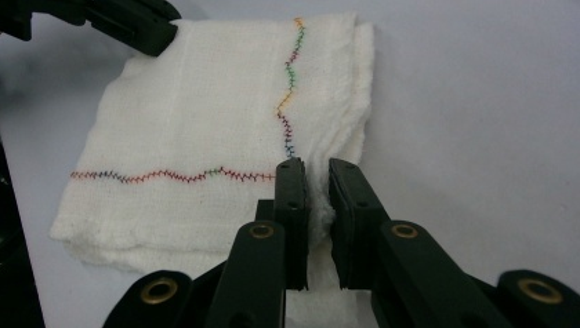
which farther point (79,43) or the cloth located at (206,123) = Point (79,43).
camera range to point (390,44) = 6 inches.
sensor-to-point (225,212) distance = 4 inches.
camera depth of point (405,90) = 6 inches.
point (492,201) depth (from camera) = 4 inches.
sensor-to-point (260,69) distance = 6 inches.
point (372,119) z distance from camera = 6 inches.
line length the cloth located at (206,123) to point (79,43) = 7 inches.
